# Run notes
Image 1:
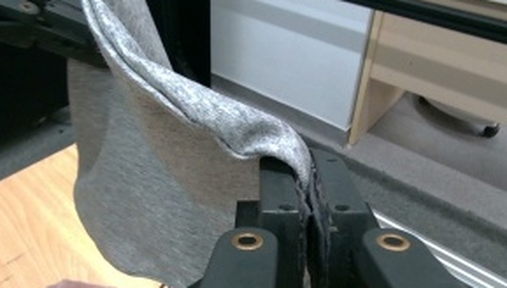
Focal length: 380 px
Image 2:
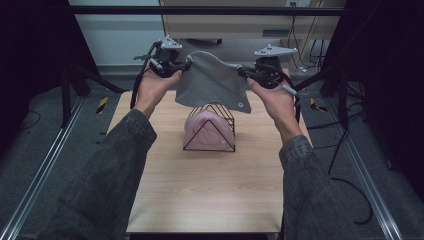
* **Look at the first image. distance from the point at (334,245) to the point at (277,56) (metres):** 1.59
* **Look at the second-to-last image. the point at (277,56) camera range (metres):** 1.62
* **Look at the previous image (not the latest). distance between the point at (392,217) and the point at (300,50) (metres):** 0.73
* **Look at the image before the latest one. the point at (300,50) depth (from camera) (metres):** 1.52
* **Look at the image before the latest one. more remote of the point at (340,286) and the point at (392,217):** point at (392,217)
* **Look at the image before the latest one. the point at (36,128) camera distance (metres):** 1.64
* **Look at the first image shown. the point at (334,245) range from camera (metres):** 0.08
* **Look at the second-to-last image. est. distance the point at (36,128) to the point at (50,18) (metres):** 1.68
